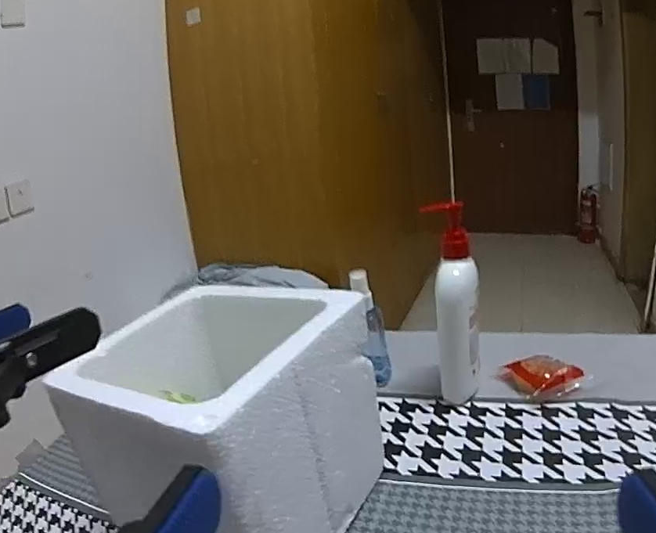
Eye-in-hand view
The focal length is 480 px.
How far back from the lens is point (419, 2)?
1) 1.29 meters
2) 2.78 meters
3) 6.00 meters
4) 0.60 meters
2
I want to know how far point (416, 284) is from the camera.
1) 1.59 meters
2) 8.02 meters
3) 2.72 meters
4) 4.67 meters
3
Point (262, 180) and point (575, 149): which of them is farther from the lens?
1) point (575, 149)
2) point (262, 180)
1
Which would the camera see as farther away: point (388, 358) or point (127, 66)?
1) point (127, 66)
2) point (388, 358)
1
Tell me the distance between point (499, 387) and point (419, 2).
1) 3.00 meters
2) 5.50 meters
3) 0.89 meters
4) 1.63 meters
1
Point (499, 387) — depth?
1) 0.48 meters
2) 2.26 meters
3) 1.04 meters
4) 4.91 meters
1
